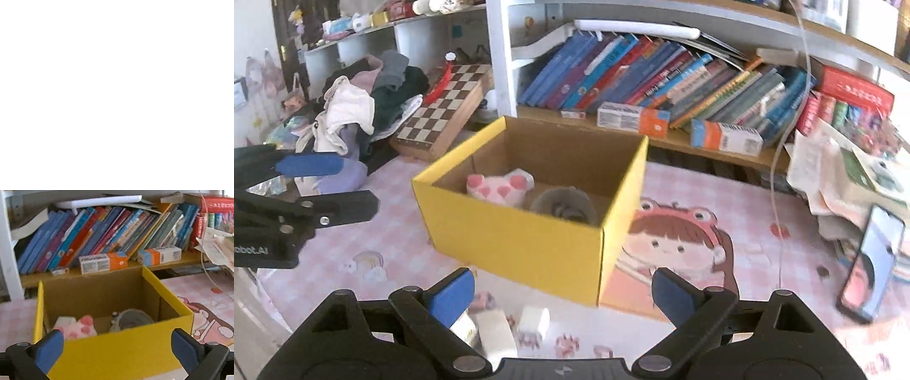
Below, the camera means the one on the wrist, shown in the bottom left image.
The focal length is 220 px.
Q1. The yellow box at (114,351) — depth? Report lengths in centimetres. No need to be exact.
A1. About 31 centimetres.

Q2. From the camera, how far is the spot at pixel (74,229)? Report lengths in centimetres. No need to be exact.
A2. About 66 centimetres.

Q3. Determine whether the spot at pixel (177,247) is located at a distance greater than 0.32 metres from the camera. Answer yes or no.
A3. Yes.

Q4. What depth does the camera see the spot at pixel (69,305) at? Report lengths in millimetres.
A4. About 491 millimetres.

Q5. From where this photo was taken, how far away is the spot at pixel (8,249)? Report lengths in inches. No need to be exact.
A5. About 22 inches.

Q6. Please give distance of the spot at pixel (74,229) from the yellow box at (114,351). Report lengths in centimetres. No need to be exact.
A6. About 46 centimetres.

